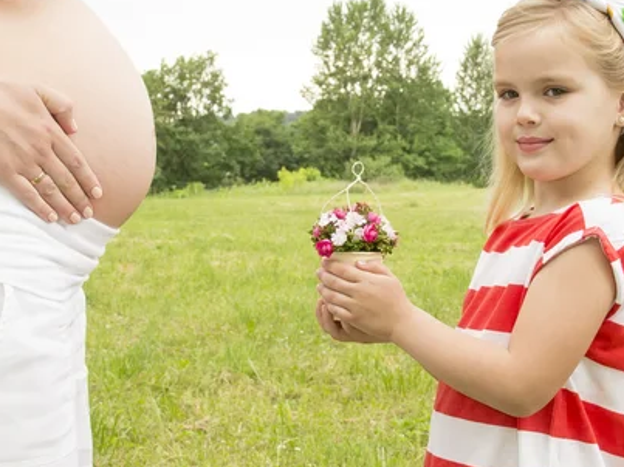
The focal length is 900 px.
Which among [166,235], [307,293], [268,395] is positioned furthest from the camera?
[166,235]

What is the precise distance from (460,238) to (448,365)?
8922 millimetres

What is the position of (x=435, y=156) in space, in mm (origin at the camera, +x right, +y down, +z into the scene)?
(7296, -4528, 53153)

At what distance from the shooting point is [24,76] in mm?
1329

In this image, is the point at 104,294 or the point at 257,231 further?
the point at 257,231

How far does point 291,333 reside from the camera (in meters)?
5.00

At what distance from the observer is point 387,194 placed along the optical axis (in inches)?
1022

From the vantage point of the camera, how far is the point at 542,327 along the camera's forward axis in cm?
139

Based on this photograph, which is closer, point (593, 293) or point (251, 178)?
point (593, 293)

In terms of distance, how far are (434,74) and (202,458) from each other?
51880 millimetres

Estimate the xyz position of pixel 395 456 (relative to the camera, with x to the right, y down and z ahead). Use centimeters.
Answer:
(29, 77, 311)

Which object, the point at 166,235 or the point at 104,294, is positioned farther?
the point at 166,235

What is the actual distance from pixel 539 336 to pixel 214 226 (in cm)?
1100

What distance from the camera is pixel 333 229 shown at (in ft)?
4.98

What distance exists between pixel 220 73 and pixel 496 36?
163 feet

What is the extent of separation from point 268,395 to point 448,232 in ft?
23.8

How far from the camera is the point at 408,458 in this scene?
316 cm

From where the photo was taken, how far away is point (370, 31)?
171ft

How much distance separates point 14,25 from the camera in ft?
4.39

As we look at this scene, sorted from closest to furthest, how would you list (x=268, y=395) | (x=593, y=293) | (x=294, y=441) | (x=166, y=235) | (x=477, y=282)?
(x=593, y=293)
(x=477, y=282)
(x=294, y=441)
(x=268, y=395)
(x=166, y=235)

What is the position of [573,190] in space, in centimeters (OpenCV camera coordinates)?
(46, -7, 159)

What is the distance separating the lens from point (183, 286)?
21.8ft

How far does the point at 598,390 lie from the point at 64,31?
1.04 m
